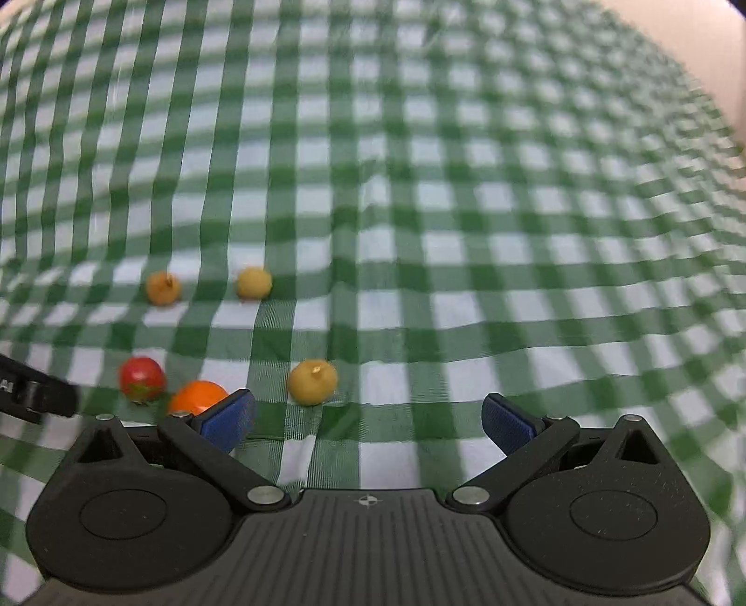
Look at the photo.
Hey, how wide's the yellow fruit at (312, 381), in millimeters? About 30 mm
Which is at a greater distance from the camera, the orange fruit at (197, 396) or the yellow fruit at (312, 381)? The yellow fruit
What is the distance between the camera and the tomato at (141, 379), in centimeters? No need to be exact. About 18 cm
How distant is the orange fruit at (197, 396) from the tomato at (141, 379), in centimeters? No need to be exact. About 5 cm
